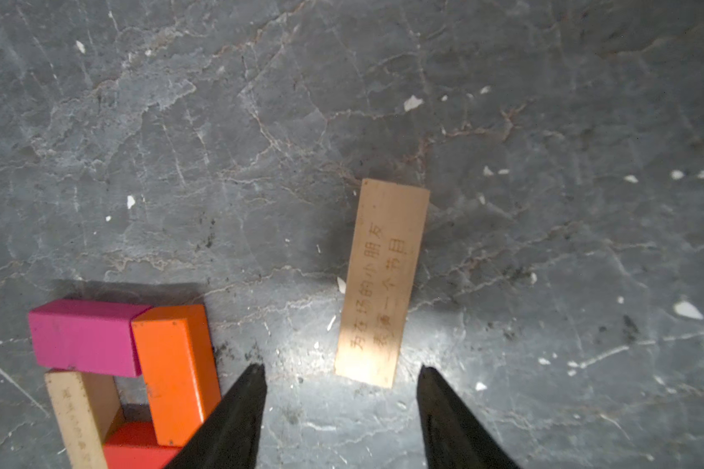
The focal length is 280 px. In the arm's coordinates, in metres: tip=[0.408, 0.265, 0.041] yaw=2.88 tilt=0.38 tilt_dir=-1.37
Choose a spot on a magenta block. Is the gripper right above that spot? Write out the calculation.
Magenta block: at (82, 337)
Spot straight below the gripper: (354, 349)
Error right in the picture ≈ -0.131 m
Error up in the picture ≈ -0.009 m, after correcting for the viewing angle (in raw pixels, the point is above the landing spot)
Picture right, in the arm's axes = (cos(yaw), sin(yaw)) = (cos(2.88), sin(2.88)) = (-0.966, 0.259)
Picture up, in the arm's axes = (-sin(yaw), cos(yaw)) = (-0.259, -0.966)
Move = error right × picture right + error up × picture up = -0.131 × (-0.966, 0.259) + (-0.009) × (-0.259, -0.966) = (0.129, -0.025) m
Target = tip + move = (0.408, 0.265) + (0.129, -0.025) = (0.537, 0.240) m
Distance to move = √(0.129² + (-0.025)²) = 0.131 m
Lined up (within 0.02 m)? 0.131 ≥ 0.02, so no
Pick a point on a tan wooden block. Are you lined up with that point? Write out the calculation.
Tan wooden block: at (391, 212)
Spot straight below the gripper: (354, 349)
Error right in the picture ≈ 0.013 m
Error up in the picture ≈ 0.051 m
Picture right, in the arm's axes = (cos(yaw), sin(yaw)) = (cos(2.88), sin(2.88)) = (-0.966, 0.259)
Picture up, in the arm's axes = (-sin(yaw), cos(yaw)) = (-0.259, -0.966)
Move = error right × picture right + error up × picture up = 0.013 × (-0.966, 0.259) + 0.051 × (-0.259, -0.966) = (-0.026, -0.046) m
Target = tip + move = (0.408, 0.265) + (-0.026, -0.046) = (0.382, 0.219) m
Distance to move = √((-0.026)² + (-0.046)²) = 0.053 m
Lined up (within 0.02 m)? 0.053 ≥ 0.02, so no
